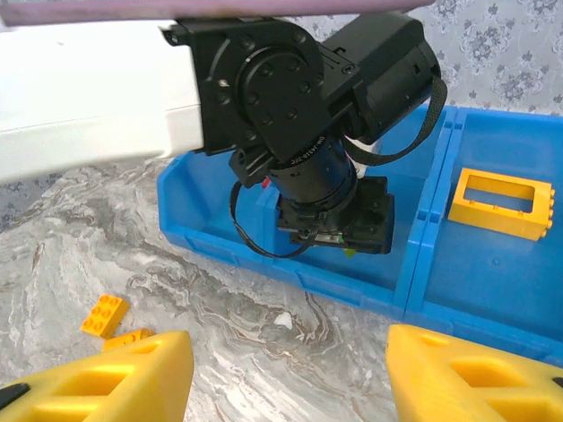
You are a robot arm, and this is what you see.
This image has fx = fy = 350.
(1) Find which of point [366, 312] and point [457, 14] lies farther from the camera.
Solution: I think point [457, 14].
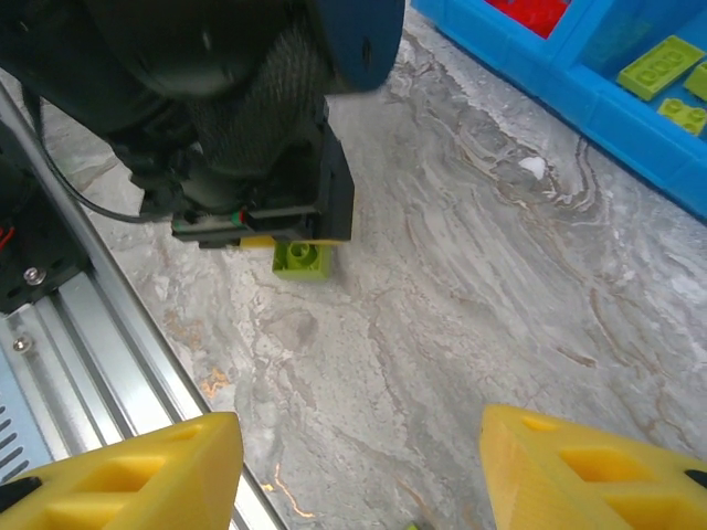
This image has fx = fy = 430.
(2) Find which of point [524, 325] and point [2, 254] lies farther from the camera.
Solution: I think point [2, 254].
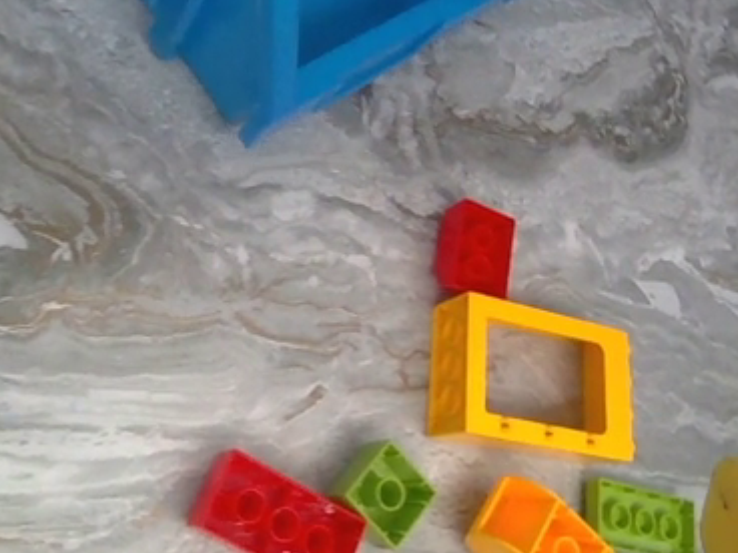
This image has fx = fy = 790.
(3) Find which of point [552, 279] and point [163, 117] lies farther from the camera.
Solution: I think point [552, 279].
